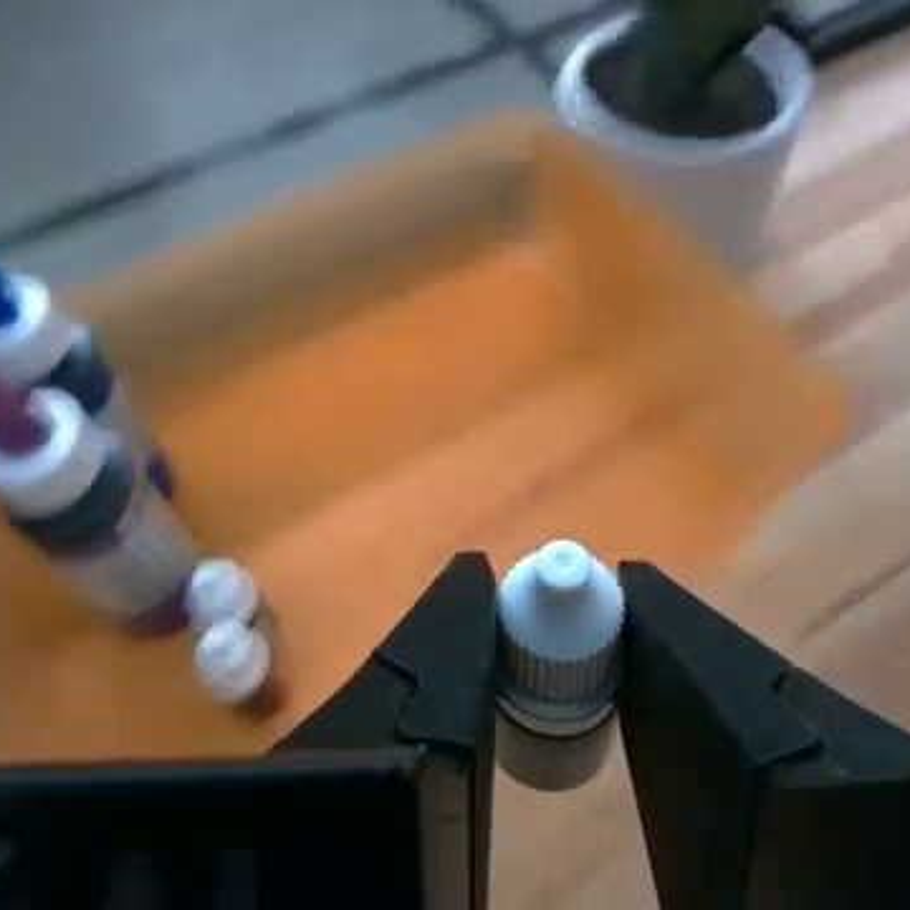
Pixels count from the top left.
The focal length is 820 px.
What's the camera's distance to the white cap at pixel [233, 653] (mm)?
Answer:
230
Who is nearer to the camera, the tray or the purple-capped bottle at pixel [82, 504]?
Answer:
purple-capped bottle
What's the minimum gripper opening that fits around the white cap at pixel [233, 653] (mm)?
Answer:
22
